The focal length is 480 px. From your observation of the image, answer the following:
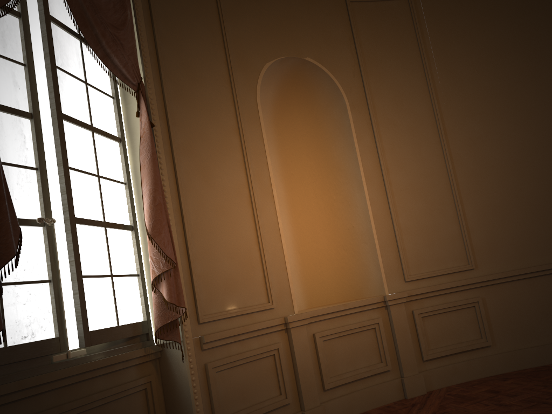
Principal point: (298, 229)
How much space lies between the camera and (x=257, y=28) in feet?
13.8

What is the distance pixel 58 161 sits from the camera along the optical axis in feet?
8.78

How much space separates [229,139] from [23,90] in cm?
147

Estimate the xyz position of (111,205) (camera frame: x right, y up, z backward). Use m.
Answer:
(-1.19, 0.15, -3.05)

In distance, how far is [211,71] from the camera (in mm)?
3776

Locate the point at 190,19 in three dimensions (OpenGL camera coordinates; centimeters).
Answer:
(-84, 164, -375)

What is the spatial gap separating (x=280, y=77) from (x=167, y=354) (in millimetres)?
2728

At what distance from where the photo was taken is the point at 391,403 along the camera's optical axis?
13.2 ft

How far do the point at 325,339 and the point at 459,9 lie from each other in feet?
11.6

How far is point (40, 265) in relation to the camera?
2.55m

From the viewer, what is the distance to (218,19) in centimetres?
395

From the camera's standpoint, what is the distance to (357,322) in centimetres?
408

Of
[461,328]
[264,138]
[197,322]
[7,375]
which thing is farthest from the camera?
[461,328]

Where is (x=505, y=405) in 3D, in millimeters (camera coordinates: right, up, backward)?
(1480, -1257, -3414)

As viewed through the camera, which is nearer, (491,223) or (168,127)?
(168,127)

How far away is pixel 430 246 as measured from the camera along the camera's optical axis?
445cm

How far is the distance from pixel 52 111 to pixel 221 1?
192 cm

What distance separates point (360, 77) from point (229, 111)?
1470mm

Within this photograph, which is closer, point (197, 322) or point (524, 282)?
point (197, 322)

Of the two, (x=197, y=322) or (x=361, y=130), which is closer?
(x=197, y=322)

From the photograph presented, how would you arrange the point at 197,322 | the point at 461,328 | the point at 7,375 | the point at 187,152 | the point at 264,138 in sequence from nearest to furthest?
the point at 7,375
the point at 197,322
the point at 187,152
the point at 264,138
the point at 461,328

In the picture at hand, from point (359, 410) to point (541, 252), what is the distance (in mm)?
2262

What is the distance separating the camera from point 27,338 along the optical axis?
2401 millimetres
